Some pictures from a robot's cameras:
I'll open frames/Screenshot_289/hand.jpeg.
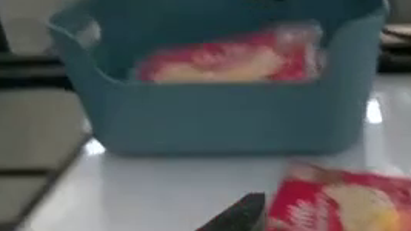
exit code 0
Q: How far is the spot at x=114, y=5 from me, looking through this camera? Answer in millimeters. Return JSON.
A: {"answer_mm": 517}
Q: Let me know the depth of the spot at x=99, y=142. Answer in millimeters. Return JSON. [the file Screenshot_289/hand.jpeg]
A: {"answer_mm": 450}
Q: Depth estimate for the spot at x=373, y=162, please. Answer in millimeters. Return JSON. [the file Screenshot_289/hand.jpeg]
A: {"answer_mm": 384}
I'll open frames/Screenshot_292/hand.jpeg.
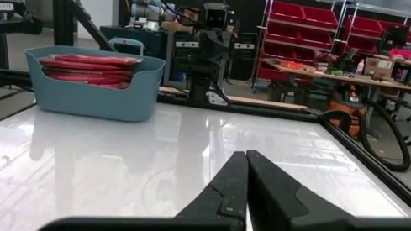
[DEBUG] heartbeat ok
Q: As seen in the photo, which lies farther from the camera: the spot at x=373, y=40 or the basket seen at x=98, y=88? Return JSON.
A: {"answer": "spot at x=373, y=40"}
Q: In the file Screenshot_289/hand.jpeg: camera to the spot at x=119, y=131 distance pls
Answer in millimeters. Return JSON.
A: {"answer_mm": 425}
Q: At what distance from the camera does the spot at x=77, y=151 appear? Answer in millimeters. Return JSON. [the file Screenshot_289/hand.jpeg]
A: {"answer_mm": 472}
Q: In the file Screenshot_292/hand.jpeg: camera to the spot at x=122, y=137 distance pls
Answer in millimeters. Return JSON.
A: {"answer_mm": 510}
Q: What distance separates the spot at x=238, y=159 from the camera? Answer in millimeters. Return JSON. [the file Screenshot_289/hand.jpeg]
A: {"answer_mm": 415}
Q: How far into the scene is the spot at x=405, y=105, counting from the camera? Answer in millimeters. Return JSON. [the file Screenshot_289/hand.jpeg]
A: {"answer_mm": 459}
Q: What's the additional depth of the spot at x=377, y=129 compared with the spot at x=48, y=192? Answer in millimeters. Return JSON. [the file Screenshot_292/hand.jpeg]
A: {"answer_mm": 2794}
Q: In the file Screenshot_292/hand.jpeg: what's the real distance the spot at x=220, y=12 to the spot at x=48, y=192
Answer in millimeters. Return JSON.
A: {"answer_mm": 439}
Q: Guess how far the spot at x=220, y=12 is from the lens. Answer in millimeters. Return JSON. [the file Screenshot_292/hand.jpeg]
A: {"answer_mm": 561}
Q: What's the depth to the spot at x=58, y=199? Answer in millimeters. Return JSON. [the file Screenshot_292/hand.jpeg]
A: {"answer_mm": 337}
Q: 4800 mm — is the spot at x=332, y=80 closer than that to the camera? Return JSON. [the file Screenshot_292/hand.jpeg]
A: {"answer": true}
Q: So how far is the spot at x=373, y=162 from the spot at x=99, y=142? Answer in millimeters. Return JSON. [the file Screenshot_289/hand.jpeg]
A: {"answer_mm": 232}
